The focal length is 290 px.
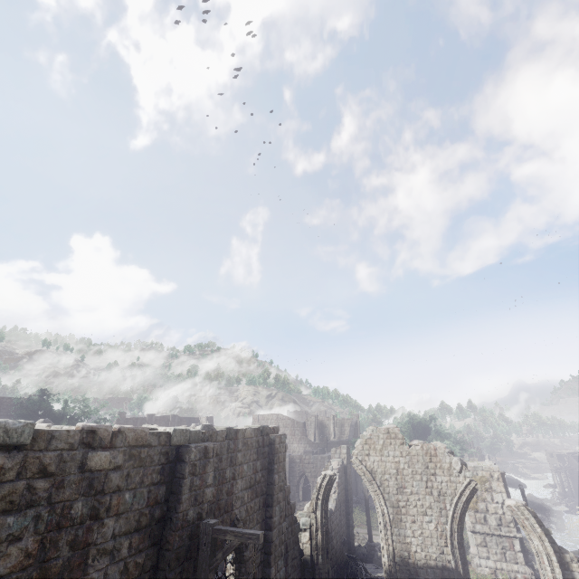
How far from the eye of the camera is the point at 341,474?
22.3 metres

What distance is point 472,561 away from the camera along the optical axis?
63.9 ft

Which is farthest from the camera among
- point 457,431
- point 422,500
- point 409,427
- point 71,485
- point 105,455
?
point 409,427

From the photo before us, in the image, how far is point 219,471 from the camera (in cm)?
921

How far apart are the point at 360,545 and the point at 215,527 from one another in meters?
22.6

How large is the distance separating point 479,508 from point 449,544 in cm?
1100

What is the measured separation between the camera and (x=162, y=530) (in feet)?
23.1

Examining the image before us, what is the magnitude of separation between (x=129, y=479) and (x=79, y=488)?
45.1 inches

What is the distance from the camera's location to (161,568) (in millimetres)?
6703

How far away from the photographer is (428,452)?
13.8 meters

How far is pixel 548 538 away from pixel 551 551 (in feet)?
1.29

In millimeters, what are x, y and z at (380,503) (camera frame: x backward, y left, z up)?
(-13641, -4284, -10081)

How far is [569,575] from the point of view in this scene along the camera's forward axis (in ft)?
35.2

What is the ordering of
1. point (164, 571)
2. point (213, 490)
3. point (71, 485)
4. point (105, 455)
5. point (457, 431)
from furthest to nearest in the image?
point (457, 431), point (213, 490), point (164, 571), point (105, 455), point (71, 485)

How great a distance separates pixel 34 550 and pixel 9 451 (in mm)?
1715

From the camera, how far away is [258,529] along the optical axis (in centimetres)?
1070

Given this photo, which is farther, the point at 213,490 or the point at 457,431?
the point at 457,431

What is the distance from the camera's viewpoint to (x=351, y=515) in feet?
73.0

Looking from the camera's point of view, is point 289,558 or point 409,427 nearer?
point 289,558

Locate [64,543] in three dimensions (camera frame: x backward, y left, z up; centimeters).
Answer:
(-516, 400, -452)

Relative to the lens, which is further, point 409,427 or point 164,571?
point 409,427

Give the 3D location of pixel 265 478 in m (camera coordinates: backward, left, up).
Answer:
(-11.74, 0.97, -7.65)

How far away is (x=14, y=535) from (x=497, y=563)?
26327 millimetres
